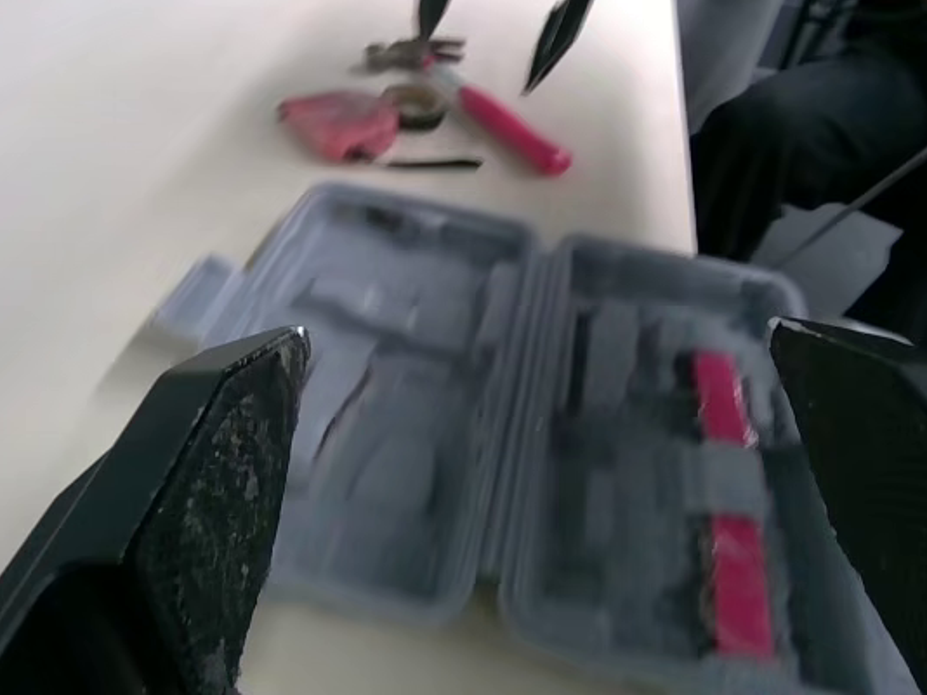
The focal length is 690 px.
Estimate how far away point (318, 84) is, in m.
0.456
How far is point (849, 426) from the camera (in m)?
0.082
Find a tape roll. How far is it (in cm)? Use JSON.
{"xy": [419, 105], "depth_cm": 44.6}
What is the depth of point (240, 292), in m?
0.285
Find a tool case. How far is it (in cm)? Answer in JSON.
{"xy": [563, 426], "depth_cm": 25.5}
